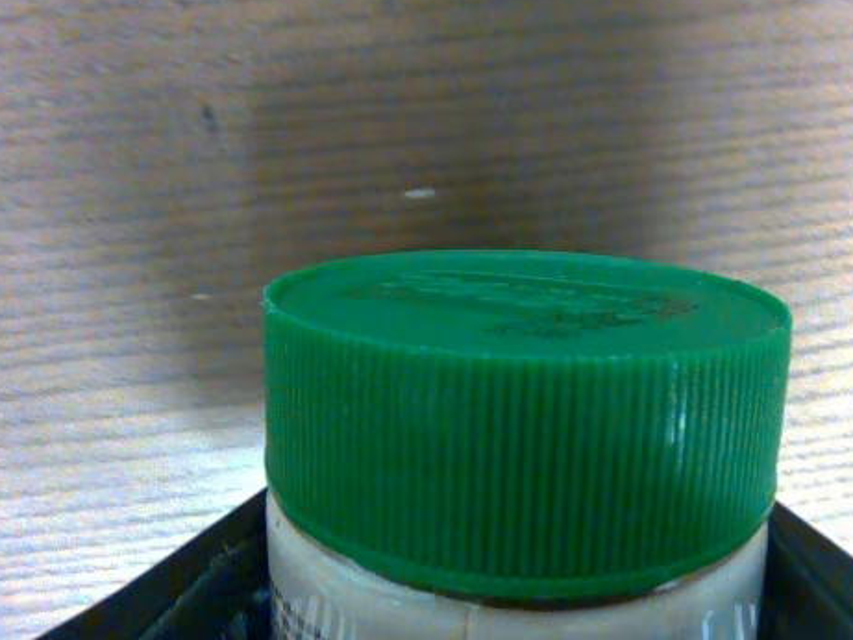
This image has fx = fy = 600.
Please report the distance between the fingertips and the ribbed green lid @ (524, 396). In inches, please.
1.8 in.

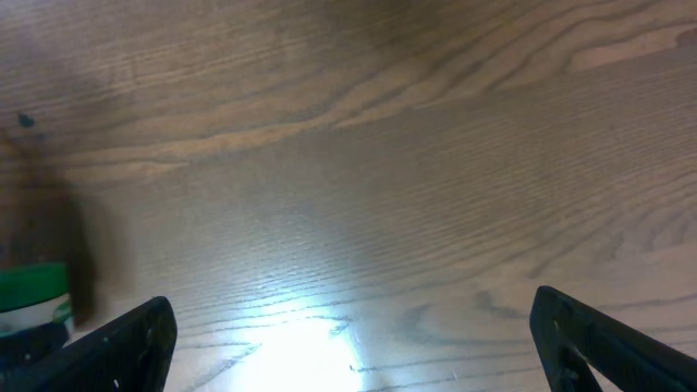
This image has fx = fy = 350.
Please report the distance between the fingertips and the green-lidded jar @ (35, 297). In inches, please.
12.0 in.

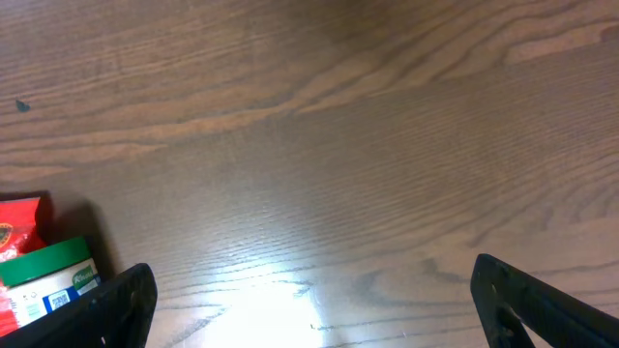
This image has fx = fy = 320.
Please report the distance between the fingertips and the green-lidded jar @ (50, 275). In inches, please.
11.6 in.

